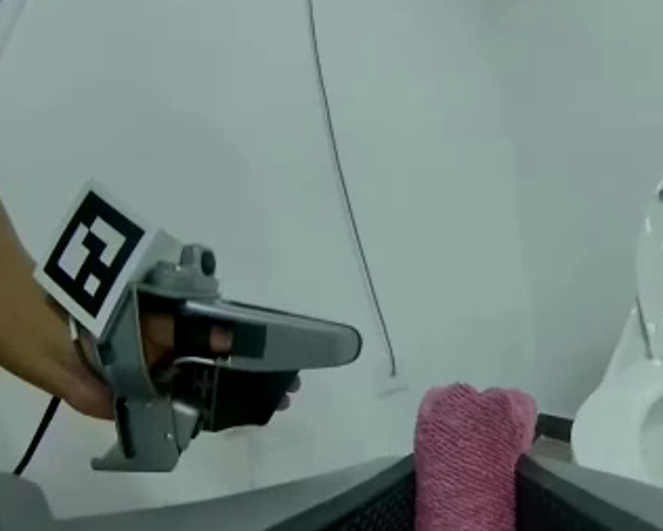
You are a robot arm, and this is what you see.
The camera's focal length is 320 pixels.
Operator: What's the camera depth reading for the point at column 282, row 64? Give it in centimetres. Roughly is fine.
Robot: I'd estimate 76 cm.
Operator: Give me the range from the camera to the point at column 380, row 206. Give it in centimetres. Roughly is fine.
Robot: Depth: 79 cm.
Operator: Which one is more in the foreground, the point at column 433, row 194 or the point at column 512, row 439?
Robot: The point at column 512, row 439, by the look of it.
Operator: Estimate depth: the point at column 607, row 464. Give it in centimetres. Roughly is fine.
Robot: 16 cm.
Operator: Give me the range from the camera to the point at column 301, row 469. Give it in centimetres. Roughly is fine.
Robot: The point at column 301, row 469 sits about 63 cm away.
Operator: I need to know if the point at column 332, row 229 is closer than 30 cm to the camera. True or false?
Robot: False.
